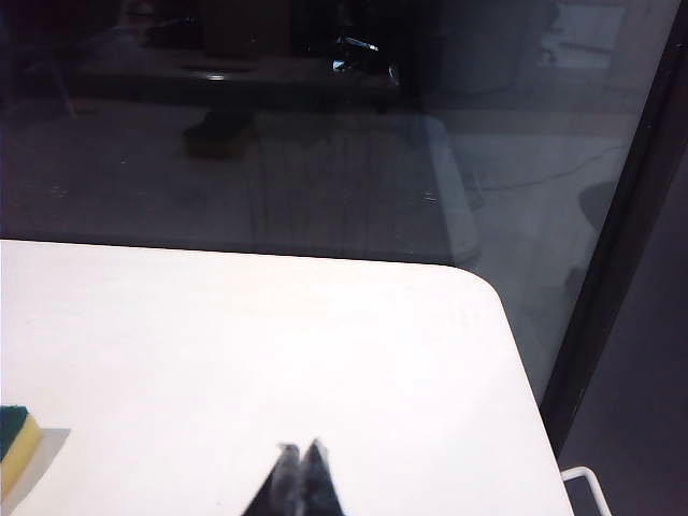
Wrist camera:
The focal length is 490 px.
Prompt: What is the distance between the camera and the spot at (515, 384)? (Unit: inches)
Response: 13.4 in.

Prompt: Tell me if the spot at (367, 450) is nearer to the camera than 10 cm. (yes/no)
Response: No.

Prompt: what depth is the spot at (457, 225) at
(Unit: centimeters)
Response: 47.3 cm.

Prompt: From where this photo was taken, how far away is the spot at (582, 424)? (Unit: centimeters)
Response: 53.2 cm.

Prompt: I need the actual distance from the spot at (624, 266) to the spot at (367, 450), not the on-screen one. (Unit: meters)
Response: 0.305 m.

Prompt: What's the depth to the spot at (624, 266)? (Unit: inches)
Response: 17.6 in.

